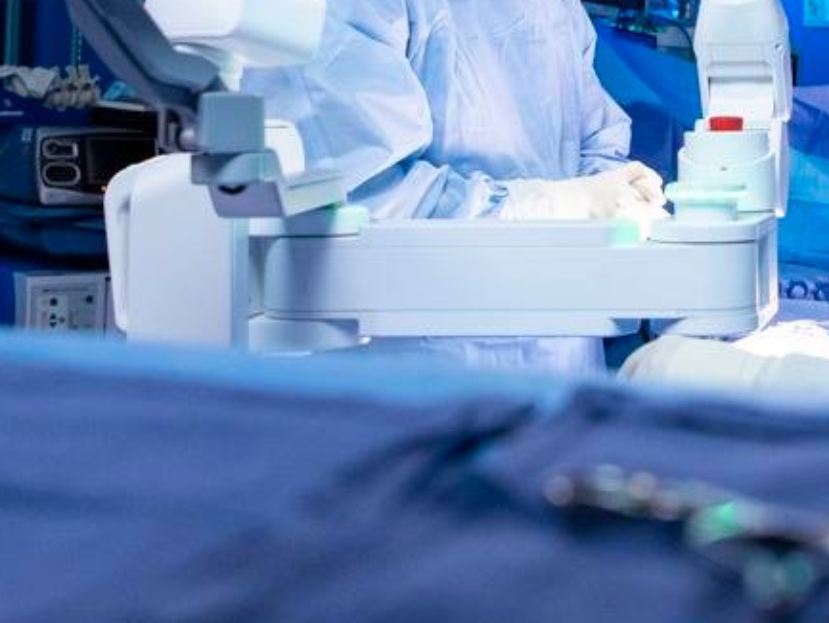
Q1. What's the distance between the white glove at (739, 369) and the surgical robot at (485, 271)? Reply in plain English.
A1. Best guess: 0.32 m.

